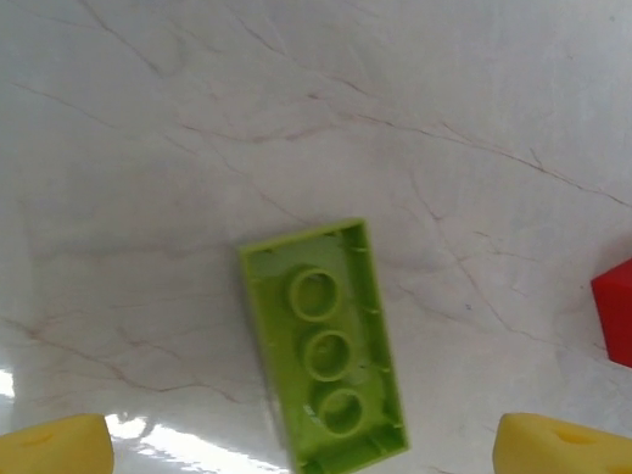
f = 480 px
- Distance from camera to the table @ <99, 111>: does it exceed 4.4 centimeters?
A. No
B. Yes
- B. Yes
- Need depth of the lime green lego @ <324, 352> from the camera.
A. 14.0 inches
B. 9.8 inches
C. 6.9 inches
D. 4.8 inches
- D. 4.8 inches
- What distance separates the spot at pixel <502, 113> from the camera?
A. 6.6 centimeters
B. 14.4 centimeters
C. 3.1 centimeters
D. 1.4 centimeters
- B. 14.4 centimeters
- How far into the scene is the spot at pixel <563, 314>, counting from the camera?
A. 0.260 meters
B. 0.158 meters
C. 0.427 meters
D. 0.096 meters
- B. 0.158 meters
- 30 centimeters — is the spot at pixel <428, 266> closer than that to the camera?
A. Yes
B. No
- A. Yes
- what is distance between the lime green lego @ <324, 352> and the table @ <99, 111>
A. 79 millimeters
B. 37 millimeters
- A. 79 millimeters
